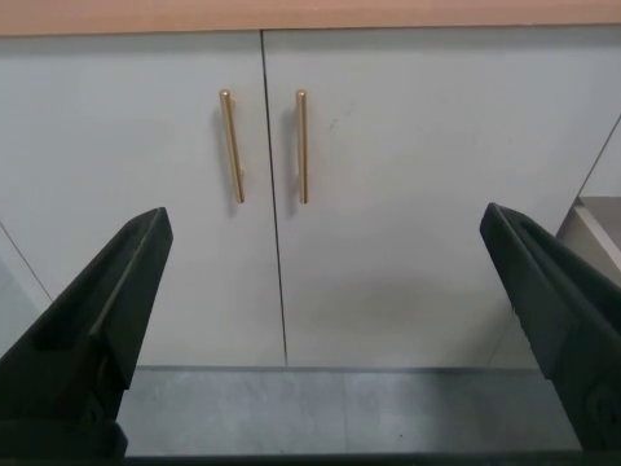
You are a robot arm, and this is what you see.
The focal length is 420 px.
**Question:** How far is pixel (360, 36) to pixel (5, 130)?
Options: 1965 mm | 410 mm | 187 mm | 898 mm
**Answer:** 410 mm

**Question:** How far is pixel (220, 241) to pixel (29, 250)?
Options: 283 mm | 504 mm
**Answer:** 283 mm

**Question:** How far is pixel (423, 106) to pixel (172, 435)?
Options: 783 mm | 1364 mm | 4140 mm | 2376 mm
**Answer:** 783 mm

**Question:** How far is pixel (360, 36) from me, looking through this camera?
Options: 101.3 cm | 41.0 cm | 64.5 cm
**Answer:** 41.0 cm

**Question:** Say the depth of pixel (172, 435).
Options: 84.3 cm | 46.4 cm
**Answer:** 84.3 cm

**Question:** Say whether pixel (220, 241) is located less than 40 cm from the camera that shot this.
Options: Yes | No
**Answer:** No

